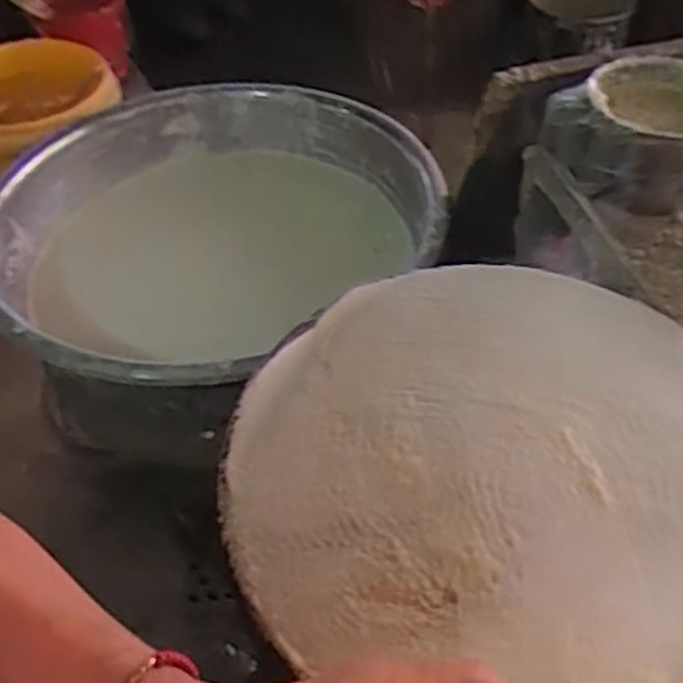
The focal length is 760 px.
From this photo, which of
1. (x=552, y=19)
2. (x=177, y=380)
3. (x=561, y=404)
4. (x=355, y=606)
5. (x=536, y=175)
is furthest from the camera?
(x=552, y=19)

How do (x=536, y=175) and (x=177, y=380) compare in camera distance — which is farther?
(x=536, y=175)

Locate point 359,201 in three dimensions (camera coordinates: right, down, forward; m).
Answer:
(0.027, -0.206, 1.128)

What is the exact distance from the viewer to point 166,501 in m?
1.167

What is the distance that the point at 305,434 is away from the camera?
0.535m

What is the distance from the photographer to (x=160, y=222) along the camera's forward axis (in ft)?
3.864

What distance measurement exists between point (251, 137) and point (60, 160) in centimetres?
28.6

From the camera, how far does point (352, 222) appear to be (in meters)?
1.124

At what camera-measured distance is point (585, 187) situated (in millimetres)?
790

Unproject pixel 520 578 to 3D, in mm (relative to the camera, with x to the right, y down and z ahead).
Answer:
(108, 143, 457)

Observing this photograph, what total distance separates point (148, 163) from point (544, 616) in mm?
931

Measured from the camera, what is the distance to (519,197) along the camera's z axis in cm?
92.8

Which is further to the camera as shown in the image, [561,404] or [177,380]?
[177,380]

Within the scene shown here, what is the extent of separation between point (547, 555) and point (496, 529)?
0.034 meters

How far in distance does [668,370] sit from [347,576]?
0.953 feet

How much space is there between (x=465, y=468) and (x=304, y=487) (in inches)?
4.22

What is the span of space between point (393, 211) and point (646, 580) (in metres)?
0.726

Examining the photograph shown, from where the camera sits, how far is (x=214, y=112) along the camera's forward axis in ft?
3.842

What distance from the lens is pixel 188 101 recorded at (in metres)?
1.174

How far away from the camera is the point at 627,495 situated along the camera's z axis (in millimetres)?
495

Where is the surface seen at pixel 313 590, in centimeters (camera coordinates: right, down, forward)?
(-1.7, 15.0, 45.9)

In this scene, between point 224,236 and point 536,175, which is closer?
point 536,175

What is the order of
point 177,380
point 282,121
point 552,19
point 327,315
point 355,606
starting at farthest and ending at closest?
1. point 552,19
2. point 282,121
3. point 177,380
4. point 327,315
5. point 355,606
